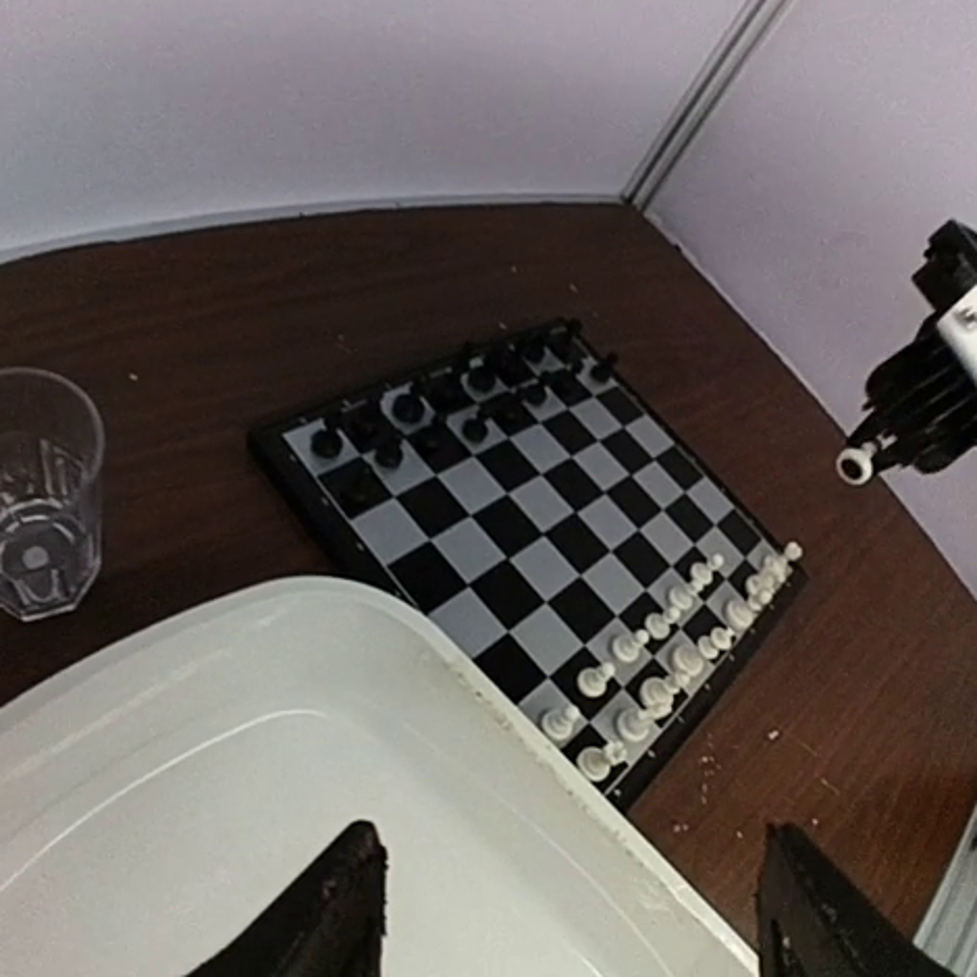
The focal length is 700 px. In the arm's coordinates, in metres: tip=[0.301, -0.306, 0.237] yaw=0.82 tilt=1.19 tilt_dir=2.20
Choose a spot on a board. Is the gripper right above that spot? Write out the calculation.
Board: pixel (541, 535)
Where the gripper would land: (343, 940)
Offset right in the picture: about 0.075 m
Offset up in the picture: about 0.232 m
Picture right, in the arm's axes = (cos(yaw), sin(yaw)) = (cos(0.82), sin(0.82)) = (0.682, 0.731)
Picture up, in the arm's axes = (-sin(yaw), cos(yaw)) = (-0.731, 0.682)
Move = offset right * picture right + offset up * picture up = 0.075 * (0.682, 0.731) + 0.232 * (-0.731, 0.682) = (-0.118, 0.213) m
Goal = tip + move = (0.301, -0.306) + (-0.118, 0.213) = (0.183, -0.093) m
Distance to move = sqrt((-0.118)^2 + 0.213^2) = 0.244 m
Lined up (within 0.02 m)? 0.244 >= 0.02, so no
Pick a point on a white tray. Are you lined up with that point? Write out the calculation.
White tray: pixel (121, 820)
Where the gripper would land: (343, 940)
Offset right in the picture: about -0.102 m
Offset up in the picture: about 0.028 m
Picture right, in the arm's axes = (cos(yaw), sin(yaw)) = (cos(0.82), sin(0.82)) = (0.682, 0.731)
Picture up, in the arm's axes = (-sin(yaw), cos(yaw)) = (-0.731, 0.682)
Move = offset right * picture right + offset up * picture up = -0.102 * (0.682, 0.731) + 0.028 * (-0.731, 0.682) = (-0.090, -0.055) m
Goal = tip + move = (0.301, -0.306) + (-0.090, -0.055) = (0.211, -0.361) m
Distance to move = sqrt((-0.090)^2 + (-0.055)^2) = 0.105 m
Lined up (within 0.02 m)? 0.105 >= 0.02, so no
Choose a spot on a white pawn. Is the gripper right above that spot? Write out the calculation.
White pawn: pixel (593, 680)
Where the gripper would land: (343, 940)
Offset right in the picture: about 0.105 m
Offset up in the picture: about 0.144 m
Picture right, in the arm's axes = (cos(yaw), sin(yaw)) = (cos(0.82), sin(0.82)) = (0.682, 0.731)
Picture up, in the arm's axes = (-sin(yaw), cos(yaw)) = (-0.731, 0.682)
Move = offset right * picture right + offset up * picture up = 0.105 * (0.682, 0.731) + 0.144 * (-0.731, 0.682) = (-0.034, 0.175) m
Goal = tip + move = (0.301, -0.306) + (-0.034, 0.175) = (0.267, -0.131) m
Distance to move = sqrt((-0.034)^2 + 0.175^2) = 0.178 m
Lined up (within 0.02 m)? 0.178 >= 0.02, so no
